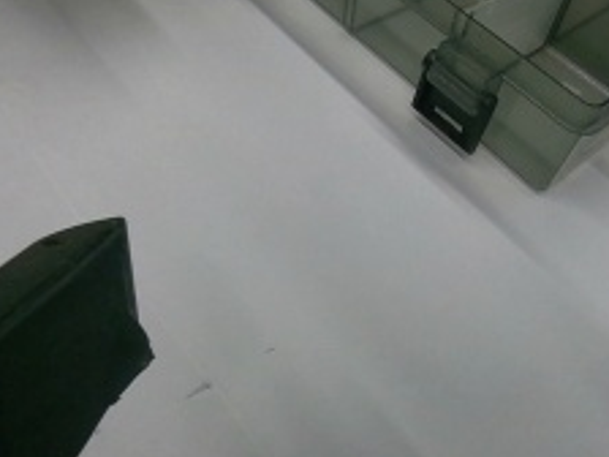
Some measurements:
(1) How far is the surface at x=485, y=314 from me, looking through this camera?
A: 78 mm
B: 38 mm
C: 162 mm
D: 335 mm
Solution: C
(2) Say the depth of the surface at x=237, y=289.
A: 298 mm
B: 90 mm
C: 544 mm
D: 164 mm
Solution: D
(3) Which is at a greater distance from the camera, the surface at x=468, y=55 or the surface at x=607, y=14?
A: the surface at x=607, y=14
B: the surface at x=468, y=55
Solution: A
